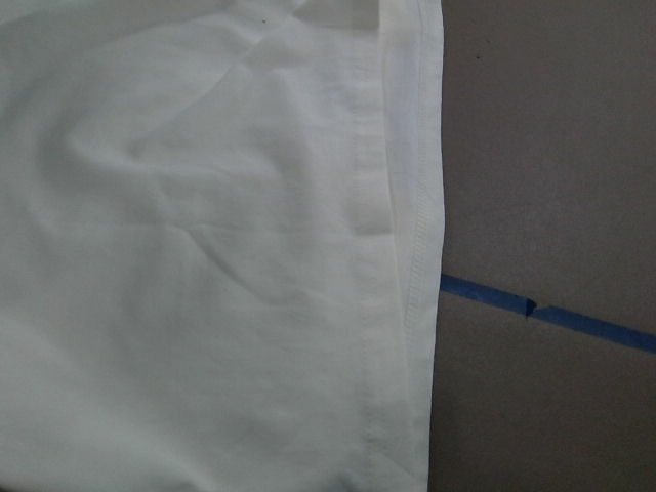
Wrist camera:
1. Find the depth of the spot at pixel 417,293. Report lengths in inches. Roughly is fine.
10 in
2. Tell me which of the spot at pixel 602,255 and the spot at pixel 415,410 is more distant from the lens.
the spot at pixel 602,255
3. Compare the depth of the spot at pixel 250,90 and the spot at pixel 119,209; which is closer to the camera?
the spot at pixel 119,209
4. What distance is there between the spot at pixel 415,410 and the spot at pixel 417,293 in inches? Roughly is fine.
2 in
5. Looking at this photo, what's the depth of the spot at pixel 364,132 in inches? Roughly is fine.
12 in
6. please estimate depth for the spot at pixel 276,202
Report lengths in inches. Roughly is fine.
10 in
